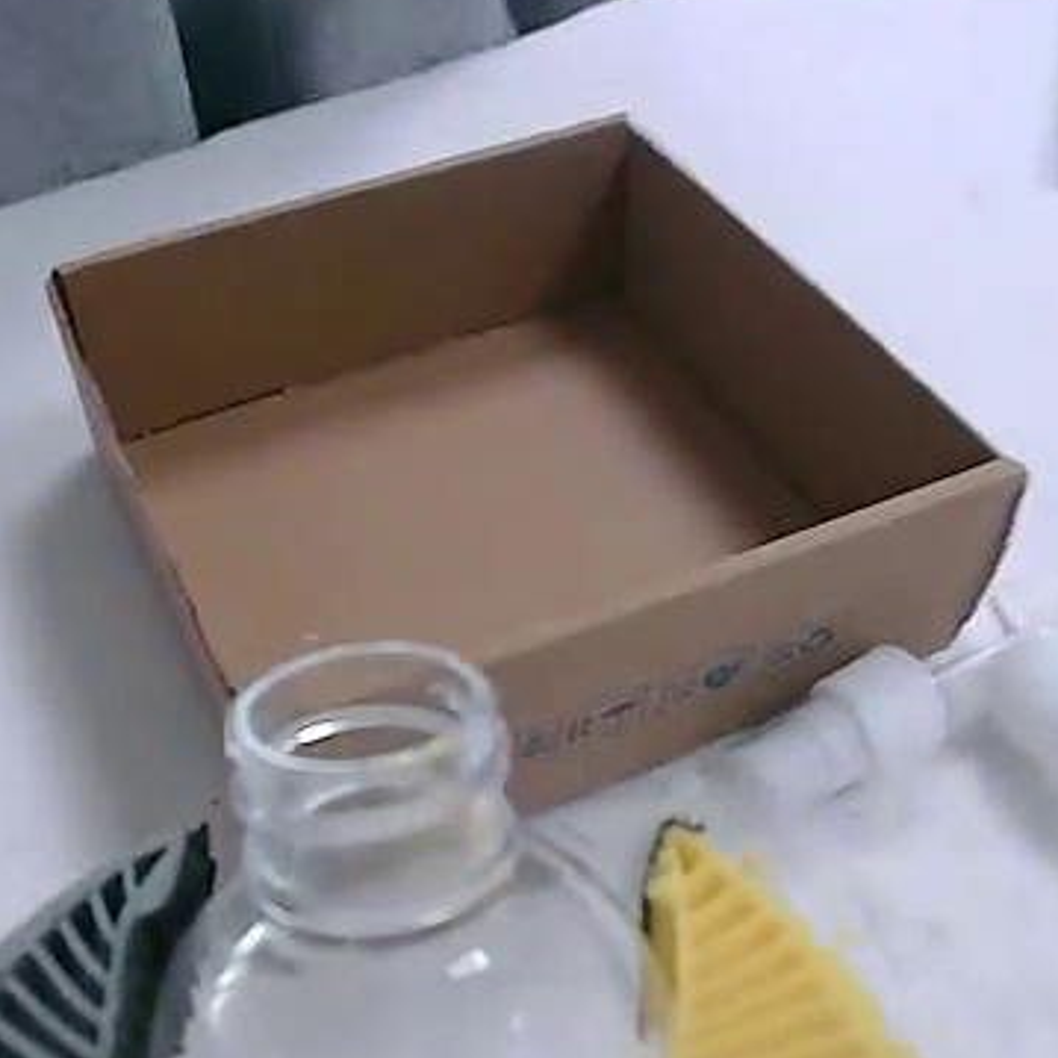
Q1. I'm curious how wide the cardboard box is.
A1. 17.2 centimetres

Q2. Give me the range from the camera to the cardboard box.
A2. 24.9 centimetres

